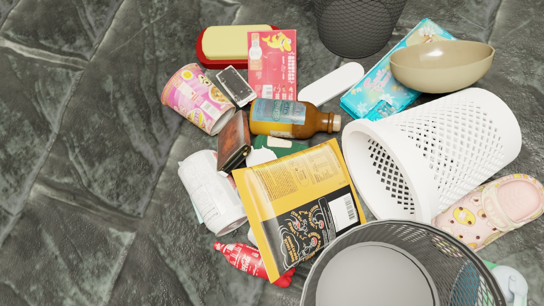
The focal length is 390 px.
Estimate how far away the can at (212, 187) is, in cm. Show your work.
Opposite edges: (193, 153), (234, 230)
Physical size across the line of sight ≈ 14.9 cm
Size in the image = √((234 − 193)² + (230 − 153)²) = 87 px
Distance = focal length × physical size ÷ size in the image = 390 × 14.9 ÷ 87 = 66.8 cm
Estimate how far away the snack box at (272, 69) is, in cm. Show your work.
Opposite edges: (271, 30), (271, 98)
Physical size across the line of sight ≈ 12.6 cm
Size in the image = 98 − 30 = 68 px
Distance = focal length × physical size ÷ size in the image = 390 × 12.6 ÷ 68 = 72.3 cm
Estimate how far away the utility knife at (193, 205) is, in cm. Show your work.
Opposite edges: (179, 161), (201, 224)
Physical size across the line of sight ≈ 12.1 cm
Size in the image = √((201 − 179)² + (224 − 161)²) = 67 px
Distance = focal length × physical size ÷ size in the image = 390 × 12.1 ÷ 67 = 70.4 cm
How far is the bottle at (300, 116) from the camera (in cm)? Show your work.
Opposite edges: (248, 117), (341, 123)
Physical size across the line of sight ≈ 16.4 cm
Size in the image = √((341 − 248)² + (123 − 117)²) = 93 px
Distance = focal length × physical size ÷ size in the image = 390 × 16.4 ÷ 93 = 68.8 cm
